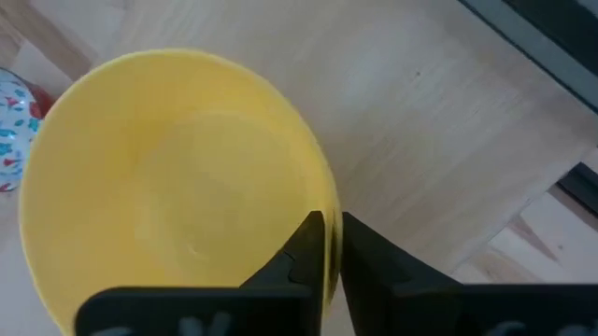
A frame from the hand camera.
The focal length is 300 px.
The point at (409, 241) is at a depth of 13.5 cm.
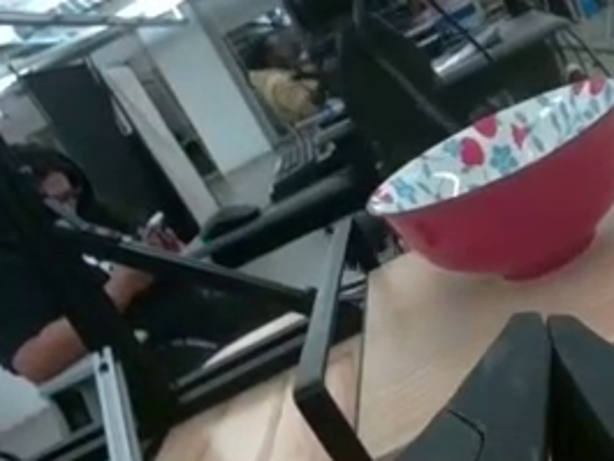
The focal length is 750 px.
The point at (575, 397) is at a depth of 7.9 cm.
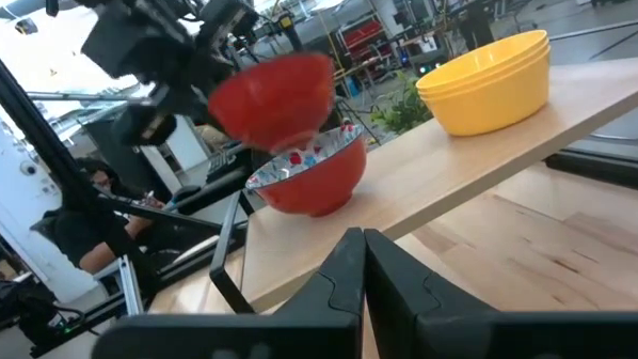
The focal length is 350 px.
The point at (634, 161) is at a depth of 37.7 cm.
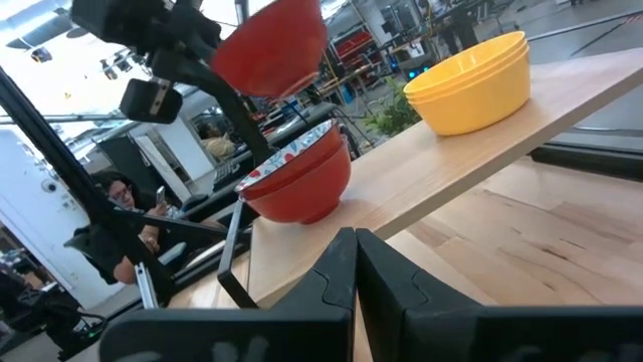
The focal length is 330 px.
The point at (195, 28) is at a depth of 33.2 cm.
